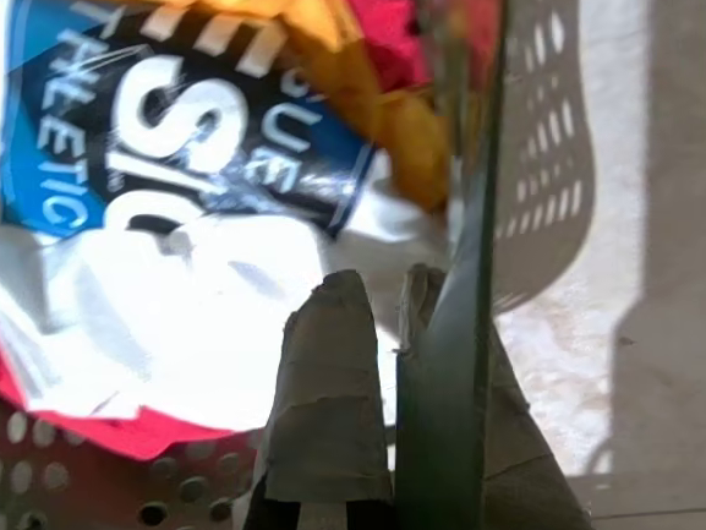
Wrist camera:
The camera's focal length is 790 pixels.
Give the 3D distance separating the spot at (558, 333) and the spot at (552, 397). A rough figure will do. Tell me briefly.
Answer: approx 2 inches
Please determine whether the spot at (301, 490) is closer to the camera than the spot at (565, 388).
Answer: Yes
i need the depth for the spot at (631, 334)
A rough figure will do. Tell me briefly.
Answer: Roughly 18 inches.
If you measured from the camera, would the spot at (618, 364) or the spot at (296, 475) be closer? Tell me briefly.
Answer: the spot at (296, 475)
What's the camera depth reading for the spot at (552, 397)? A rough figure will do. Answer in a sentence.
Answer: It's 19 inches away.
